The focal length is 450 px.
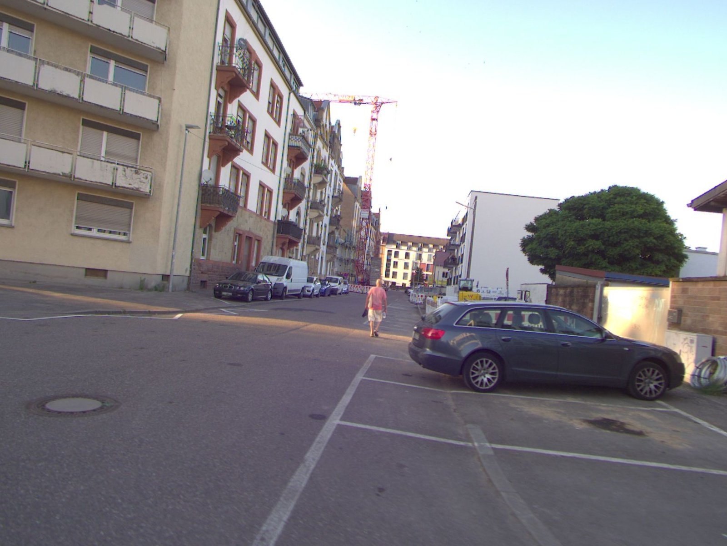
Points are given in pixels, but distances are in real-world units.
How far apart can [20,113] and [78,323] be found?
38.2 ft

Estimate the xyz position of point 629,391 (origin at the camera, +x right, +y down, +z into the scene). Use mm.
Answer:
(4828, 2056, 7975)

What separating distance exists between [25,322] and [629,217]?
2160 centimetres

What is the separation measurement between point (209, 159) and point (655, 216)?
858 inches

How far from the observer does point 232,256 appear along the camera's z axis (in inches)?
1097

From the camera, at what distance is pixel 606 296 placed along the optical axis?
14.7 metres

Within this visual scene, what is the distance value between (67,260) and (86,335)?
11.8 metres

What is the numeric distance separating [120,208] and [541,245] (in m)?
19.3

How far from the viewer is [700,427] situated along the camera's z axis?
19.5 ft

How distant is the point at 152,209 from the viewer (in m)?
19.6

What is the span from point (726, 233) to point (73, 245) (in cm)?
2110

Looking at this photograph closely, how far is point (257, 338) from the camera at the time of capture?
33.1 feet

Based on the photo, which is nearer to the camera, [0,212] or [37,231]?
[37,231]

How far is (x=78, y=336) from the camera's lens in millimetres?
8035

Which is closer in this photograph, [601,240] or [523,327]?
[523,327]

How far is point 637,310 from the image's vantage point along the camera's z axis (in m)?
12.7

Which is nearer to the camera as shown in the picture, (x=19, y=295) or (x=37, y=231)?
(x=19, y=295)

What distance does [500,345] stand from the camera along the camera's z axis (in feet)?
23.4

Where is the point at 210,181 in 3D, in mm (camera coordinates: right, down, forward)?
(-7722, -4431, 22902)

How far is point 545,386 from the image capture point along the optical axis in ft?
26.1

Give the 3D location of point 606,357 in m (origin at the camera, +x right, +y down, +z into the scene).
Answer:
(3.99, 1.33, 7.24)

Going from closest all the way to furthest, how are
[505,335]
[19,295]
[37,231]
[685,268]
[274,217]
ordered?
[505,335]
[19,295]
[37,231]
[685,268]
[274,217]

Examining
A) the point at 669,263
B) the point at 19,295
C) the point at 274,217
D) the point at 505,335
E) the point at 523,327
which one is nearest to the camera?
the point at 505,335
